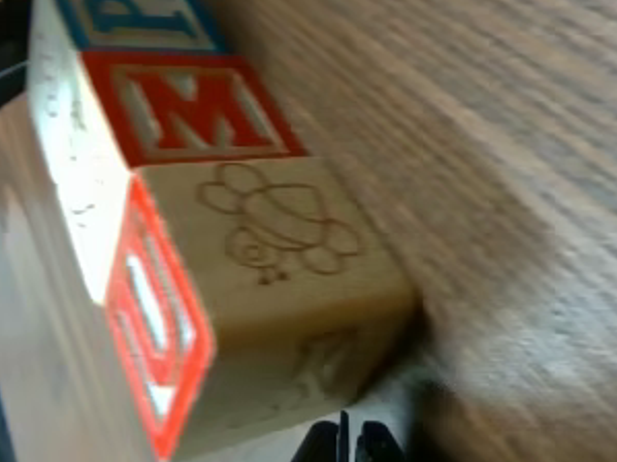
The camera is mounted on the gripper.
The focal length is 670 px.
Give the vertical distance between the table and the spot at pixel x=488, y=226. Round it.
0 centimeters
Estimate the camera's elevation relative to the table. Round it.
6 centimeters
